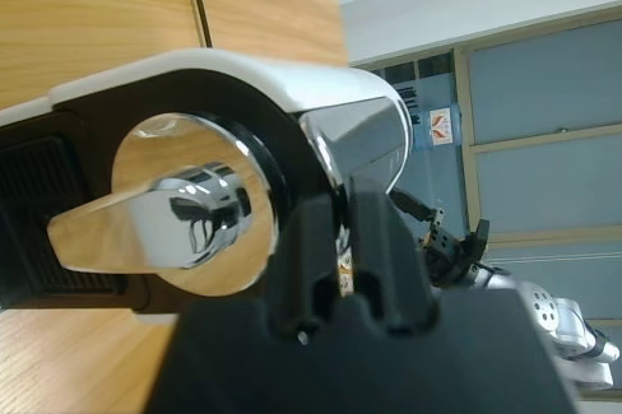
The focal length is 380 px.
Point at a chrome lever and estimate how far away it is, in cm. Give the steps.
Position in the image: (168, 221)
Edges: (61, 262), (248, 198)
Apparent span = sqrt((248 - 61)**2 + (262 - 198)**2) = 198 px
Actual span ~ 6.0 cm
Distance from the camera = focal length * actual span / apparent span = 380 * 6.0 / 198 = 11.5 cm
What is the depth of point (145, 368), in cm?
30.5
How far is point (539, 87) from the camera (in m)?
2.196
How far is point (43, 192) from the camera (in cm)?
16.0
